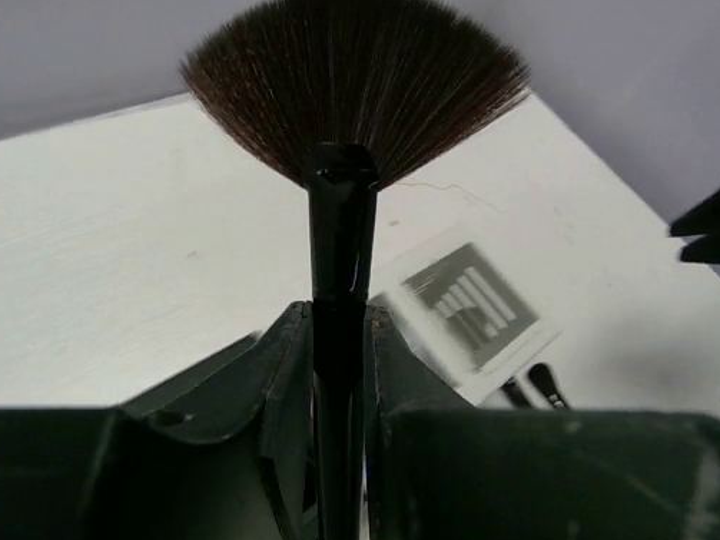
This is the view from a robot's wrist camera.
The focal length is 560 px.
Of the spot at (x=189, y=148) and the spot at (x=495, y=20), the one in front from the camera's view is the spot at (x=189, y=148).
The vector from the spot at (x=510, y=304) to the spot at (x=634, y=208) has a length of forty-six centimetres.
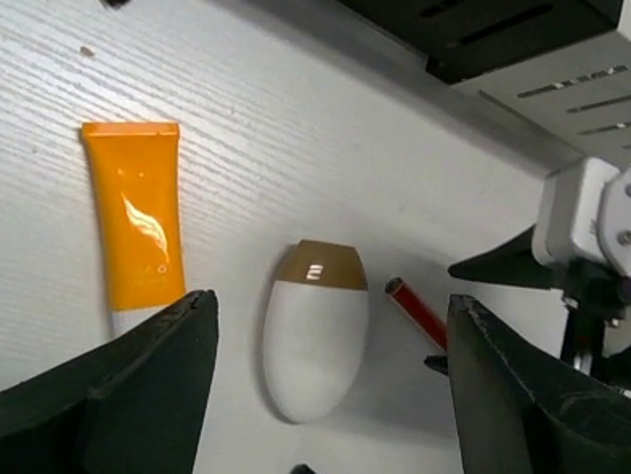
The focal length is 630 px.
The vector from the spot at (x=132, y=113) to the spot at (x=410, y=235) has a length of eighteen centimetres.
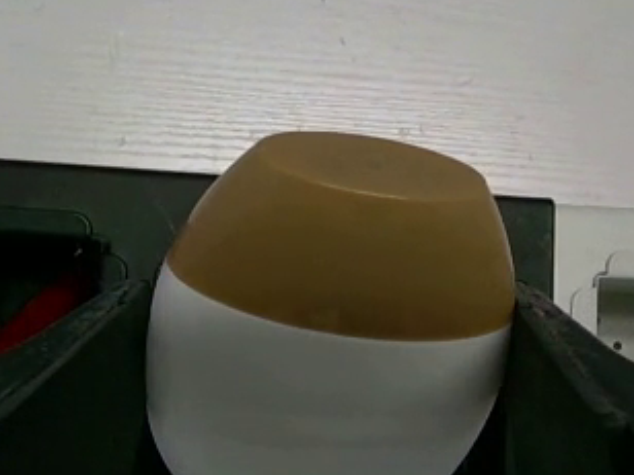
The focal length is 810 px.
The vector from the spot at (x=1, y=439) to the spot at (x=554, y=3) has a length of thirty centimetres.
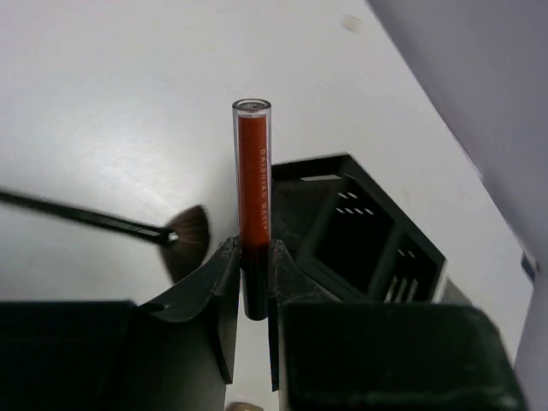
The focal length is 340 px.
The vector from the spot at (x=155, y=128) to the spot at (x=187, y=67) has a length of seven centimetres.
